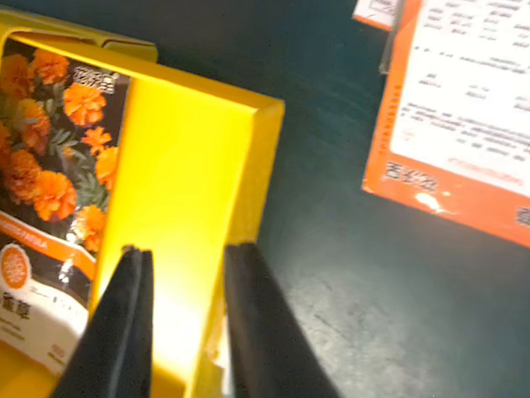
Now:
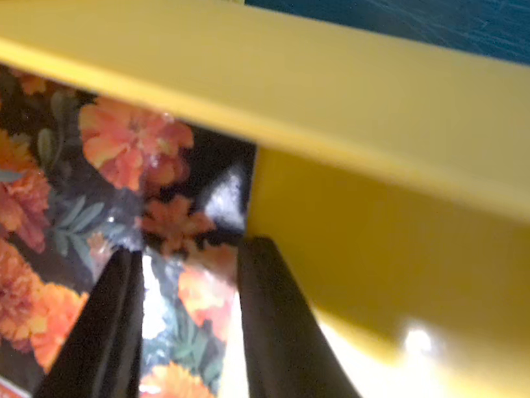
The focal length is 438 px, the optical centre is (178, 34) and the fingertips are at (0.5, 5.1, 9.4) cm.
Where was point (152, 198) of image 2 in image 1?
[89, 128]
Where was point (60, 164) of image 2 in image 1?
[54, 114]
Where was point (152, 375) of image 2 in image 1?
[82, 211]
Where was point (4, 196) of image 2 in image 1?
[30, 129]
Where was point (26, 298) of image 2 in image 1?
[34, 178]
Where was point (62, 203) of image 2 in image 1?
[54, 131]
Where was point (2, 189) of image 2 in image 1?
[29, 127]
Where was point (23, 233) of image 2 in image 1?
[36, 146]
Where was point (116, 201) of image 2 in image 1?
[75, 130]
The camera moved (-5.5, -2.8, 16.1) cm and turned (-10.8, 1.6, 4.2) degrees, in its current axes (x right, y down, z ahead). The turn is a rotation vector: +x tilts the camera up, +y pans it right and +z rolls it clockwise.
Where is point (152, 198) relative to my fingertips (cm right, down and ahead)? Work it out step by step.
In image 1: (89, 128)
Lens distortion: small
Without the rotation = (89, 128) rotated by (10.8, -1.6, -4.2) degrees = (82, 51)
Shift in y = 51 - 198 = -147 px
Pixels from centre = 51 - 34 = 17 px
Depth = (focal length · move down - pixels from centre · move ahead) / shift = (438 · (-2.8) - 17 · 16.1) / (-147) = (-1226.4 - 273.7) / (-147) = -1500.1 / (-147) = 10.2 cm
Right of the camera ≈ -0.6 cm
Down from the camera ≈ 3.6 cm
From the fingertips = (right, down, depth) - fingertips = (-0.6, 3.6, 10.2) - (0.5, 5.1, 9.4) = (-1.1, -1.5, 0.8) cm
If I closed now, would that point be between the fingertips? maybe
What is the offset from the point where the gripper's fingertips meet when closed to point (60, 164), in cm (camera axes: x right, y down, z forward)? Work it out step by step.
In image 1: (54, 114)
Lens distortion: small
Without the rotation = (54, 114) rotated by (10.8, -1.6, -4.2) degrees = (46, 40)
Shift in y = 40 - 164 = -124 px
Pixels from centre = 40 - 34 = 6 px
Depth = (focal length · move down - pixels from centre · move ahead) / shift = (438 · (-2.8) - 6 · 16.1) / (-124) = (-1226.4 - 96.6) / (-124) = -1323 / (-124) = 10.7 cm
Right of the camera ≈ -2.9 cm
Down from the camera ≈ 3.0 cm
From the fingertips = (right, down, depth) - fingertips = (-2.9, 3.0, 10.7) - (0.5, 5.1, 9.4) = (-3.4, -2.1, 1.3) cm
If I closed now, would that point be between the fingertips? no
